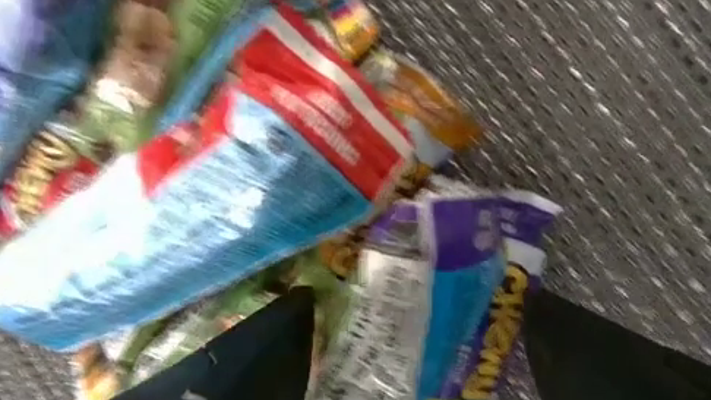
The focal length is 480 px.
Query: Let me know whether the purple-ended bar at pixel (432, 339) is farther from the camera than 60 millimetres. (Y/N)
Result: Y.
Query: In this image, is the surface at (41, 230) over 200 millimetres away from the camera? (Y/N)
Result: N.
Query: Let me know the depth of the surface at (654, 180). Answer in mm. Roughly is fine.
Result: 108
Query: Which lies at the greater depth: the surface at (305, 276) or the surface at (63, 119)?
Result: surface at (63, 119)
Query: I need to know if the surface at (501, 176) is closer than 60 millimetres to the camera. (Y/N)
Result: N.
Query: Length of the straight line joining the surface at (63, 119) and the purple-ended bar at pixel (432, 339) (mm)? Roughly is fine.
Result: 110
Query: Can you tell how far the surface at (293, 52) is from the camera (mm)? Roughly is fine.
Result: 79
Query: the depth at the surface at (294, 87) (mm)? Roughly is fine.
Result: 79
